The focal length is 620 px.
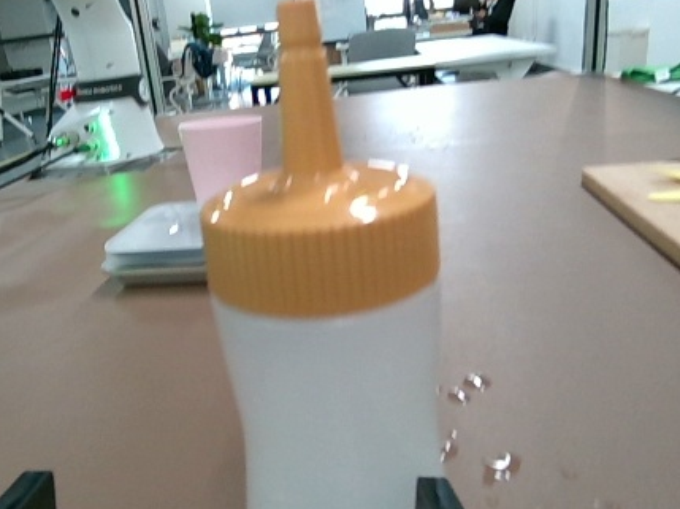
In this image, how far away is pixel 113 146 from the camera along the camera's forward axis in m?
1.034

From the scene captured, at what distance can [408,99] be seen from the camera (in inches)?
59.57

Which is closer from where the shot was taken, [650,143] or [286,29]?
[286,29]

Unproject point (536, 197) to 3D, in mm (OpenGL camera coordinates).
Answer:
(205, 60, -669)

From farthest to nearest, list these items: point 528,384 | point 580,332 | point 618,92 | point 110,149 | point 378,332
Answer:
point 618,92
point 110,149
point 580,332
point 528,384
point 378,332

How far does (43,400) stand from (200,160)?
0.254 metres

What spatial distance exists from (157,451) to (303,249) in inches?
9.70

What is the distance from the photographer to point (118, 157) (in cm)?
104.3

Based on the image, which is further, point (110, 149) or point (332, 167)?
point (110, 149)

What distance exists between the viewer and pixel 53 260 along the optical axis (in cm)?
59.9

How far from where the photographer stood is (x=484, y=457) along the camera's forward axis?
0.946 feet

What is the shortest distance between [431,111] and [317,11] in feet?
4.067

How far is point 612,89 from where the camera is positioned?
134.9 centimetres

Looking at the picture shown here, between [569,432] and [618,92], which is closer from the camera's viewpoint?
[569,432]

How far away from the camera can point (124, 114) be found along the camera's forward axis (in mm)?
1036

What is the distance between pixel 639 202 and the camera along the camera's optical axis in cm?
57.3

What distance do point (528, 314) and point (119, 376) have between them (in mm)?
270

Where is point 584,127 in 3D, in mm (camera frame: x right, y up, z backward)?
(378, 197, -996)

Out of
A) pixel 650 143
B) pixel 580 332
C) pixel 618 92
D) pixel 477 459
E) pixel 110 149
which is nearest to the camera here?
pixel 477 459

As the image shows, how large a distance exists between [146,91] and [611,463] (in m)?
0.989

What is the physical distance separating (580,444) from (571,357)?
81 millimetres

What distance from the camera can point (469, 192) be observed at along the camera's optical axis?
71.1 cm

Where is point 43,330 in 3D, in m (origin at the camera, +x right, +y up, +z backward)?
(-0.226, -0.058, -0.448)
